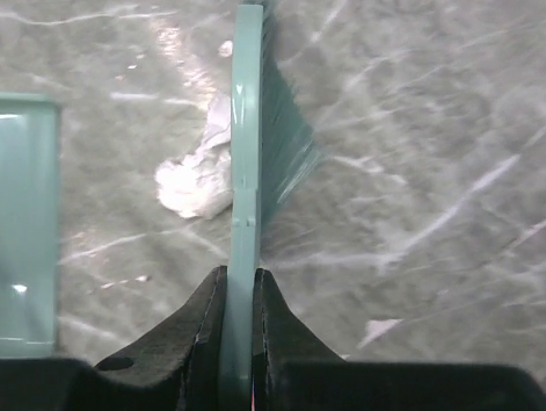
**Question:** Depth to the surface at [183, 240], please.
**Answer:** It's roughly 25.3 centimetres from the lens.

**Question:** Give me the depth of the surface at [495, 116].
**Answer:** Its depth is about 26.1 centimetres.

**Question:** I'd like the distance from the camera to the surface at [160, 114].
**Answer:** It's roughly 25.1 centimetres from the lens.

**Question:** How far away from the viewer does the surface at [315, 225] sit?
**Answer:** Around 25.6 centimetres.

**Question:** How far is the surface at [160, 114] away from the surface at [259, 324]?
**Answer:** Roughly 18.4 centimetres in a straight line.

